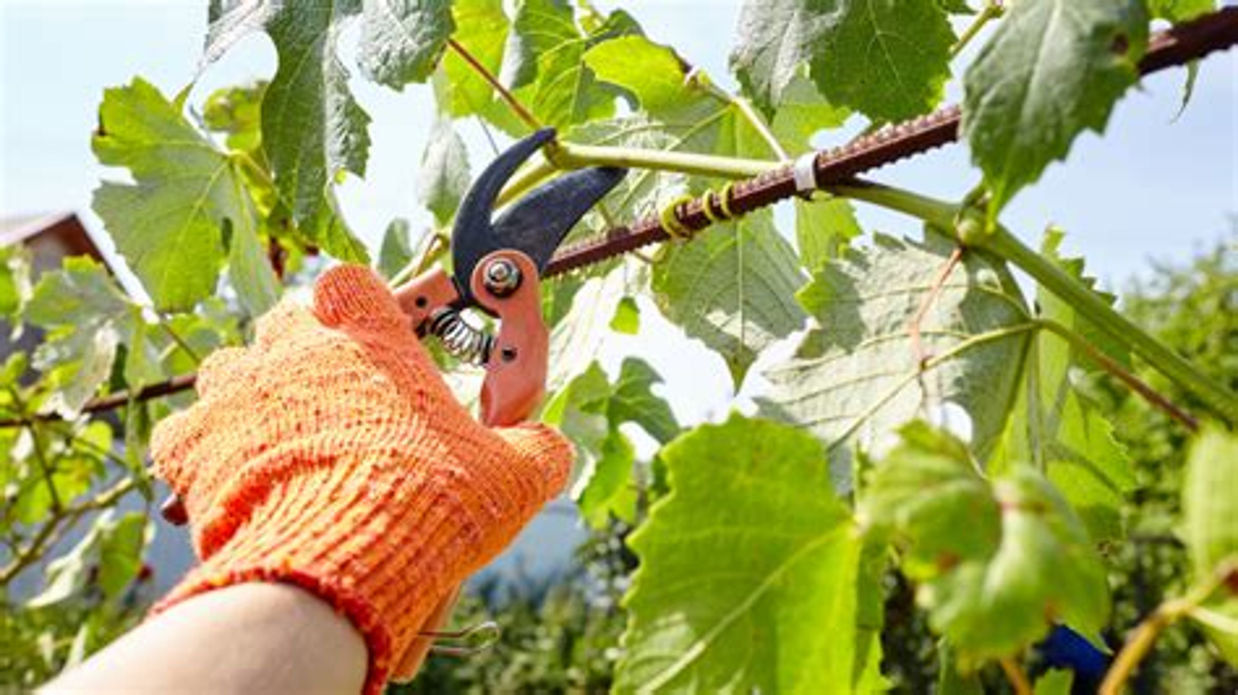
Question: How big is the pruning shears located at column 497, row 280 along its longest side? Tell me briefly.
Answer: Roughly 0.174 metres.

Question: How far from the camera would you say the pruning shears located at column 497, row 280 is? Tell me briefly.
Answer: The pruning shears located at column 497, row 280 sits about 0.795 metres away.

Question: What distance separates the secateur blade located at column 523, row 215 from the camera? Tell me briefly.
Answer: I'd estimate 0.812 metres.

